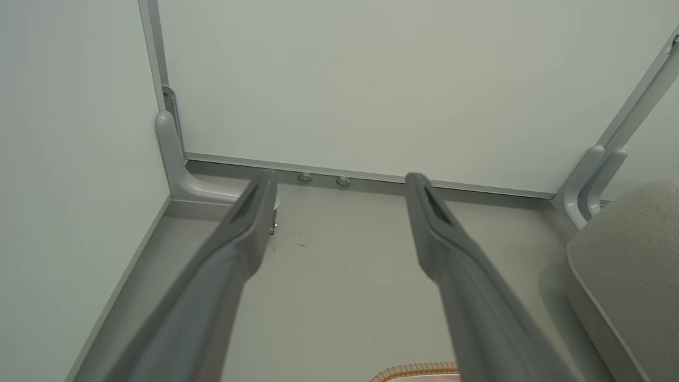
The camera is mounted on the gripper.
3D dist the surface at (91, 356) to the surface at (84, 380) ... 0.03 metres
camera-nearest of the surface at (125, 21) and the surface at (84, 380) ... The surface at (125, 21)
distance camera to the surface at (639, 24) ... 0.56 metres
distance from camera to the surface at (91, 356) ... 0.46 metres
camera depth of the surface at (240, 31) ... 0.54 metres
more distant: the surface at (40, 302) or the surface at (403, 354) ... The surface at (403, 354)
